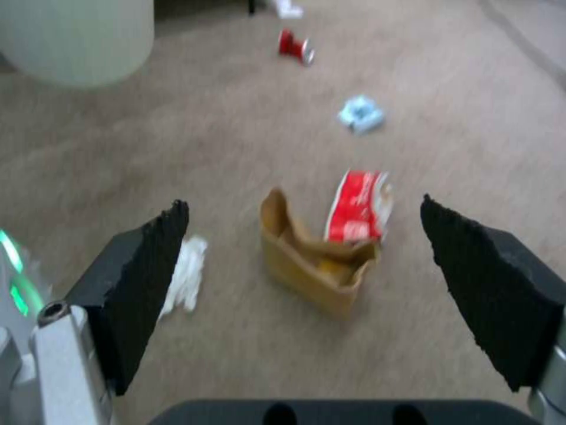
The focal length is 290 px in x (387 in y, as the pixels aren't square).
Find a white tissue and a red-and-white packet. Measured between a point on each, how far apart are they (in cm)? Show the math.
White tissue: at (183, 287), depth ~ 37.6 cm
Red-and-white packet: at (362, 205), depth ~ 47.2 cm
Offset across the image ~ 27.5 cm
Depth offset = 47.2 - 37.6 = 9.6 cm
Straight-line distance = sqrt(offset across the image**2 + depth offset**2) = sqrt(27.5**2 + 9.6**2) = 29.1 cm
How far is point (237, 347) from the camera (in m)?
0.347
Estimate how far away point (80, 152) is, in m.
0.543
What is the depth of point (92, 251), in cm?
41.4
